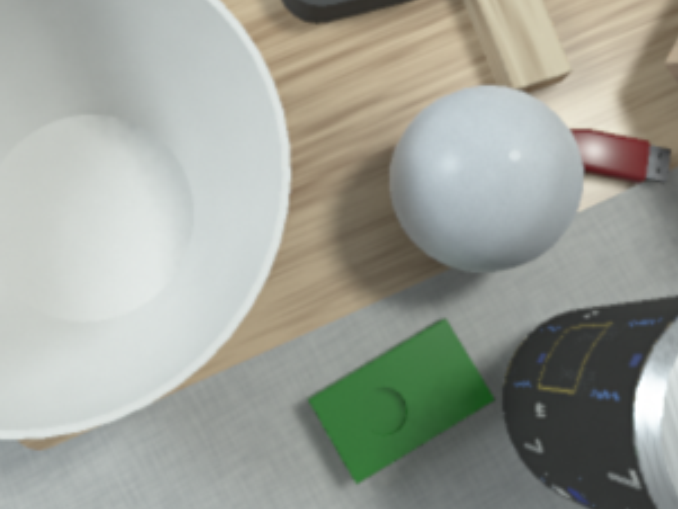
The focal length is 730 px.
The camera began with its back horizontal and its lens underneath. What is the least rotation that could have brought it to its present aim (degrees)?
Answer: 10
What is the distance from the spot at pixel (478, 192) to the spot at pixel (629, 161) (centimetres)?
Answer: 9.9
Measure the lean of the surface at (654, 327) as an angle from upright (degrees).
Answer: 0
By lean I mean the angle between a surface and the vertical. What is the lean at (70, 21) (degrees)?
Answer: 25
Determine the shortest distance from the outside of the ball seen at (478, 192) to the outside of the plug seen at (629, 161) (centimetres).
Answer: 1.9
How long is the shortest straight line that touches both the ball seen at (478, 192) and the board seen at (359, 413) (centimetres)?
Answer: 2.1
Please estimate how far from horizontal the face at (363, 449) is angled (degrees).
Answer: 0
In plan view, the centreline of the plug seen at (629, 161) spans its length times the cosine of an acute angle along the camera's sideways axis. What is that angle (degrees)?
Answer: 11
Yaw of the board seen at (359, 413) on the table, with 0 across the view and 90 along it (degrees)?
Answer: 31
